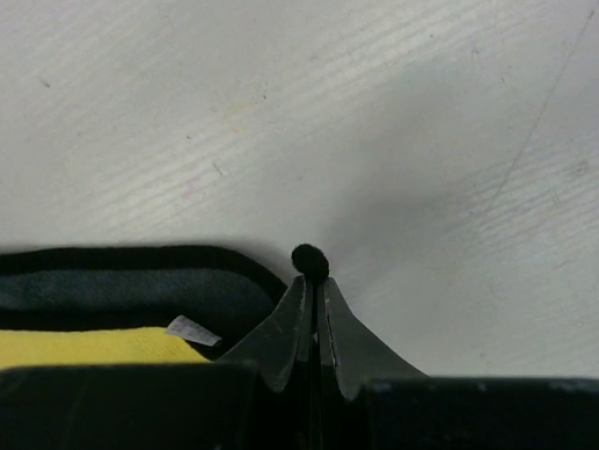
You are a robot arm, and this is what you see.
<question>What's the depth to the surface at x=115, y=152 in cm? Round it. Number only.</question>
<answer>19</answer>
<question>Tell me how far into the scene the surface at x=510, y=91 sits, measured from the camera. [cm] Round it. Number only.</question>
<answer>15</answer>
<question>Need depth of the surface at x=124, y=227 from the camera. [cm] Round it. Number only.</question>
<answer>20</answer>
